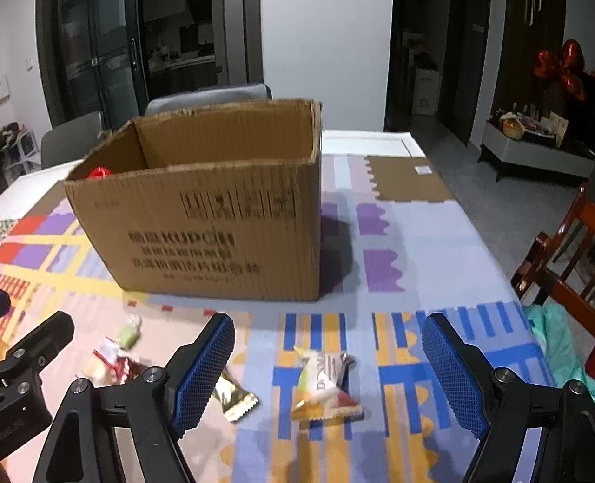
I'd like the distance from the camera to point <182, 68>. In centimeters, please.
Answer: Approximately 278.5 centimeters.
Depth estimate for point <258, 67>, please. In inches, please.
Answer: Approximately 46.0 inches.
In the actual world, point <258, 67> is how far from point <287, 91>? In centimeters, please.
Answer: Approximately 18.8 centimeters.
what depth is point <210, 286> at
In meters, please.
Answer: Approximately 0.265 meters.
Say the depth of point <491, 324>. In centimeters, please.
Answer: Approximately 22.8 centimeters.
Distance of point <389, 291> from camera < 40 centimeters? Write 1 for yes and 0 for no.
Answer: 1
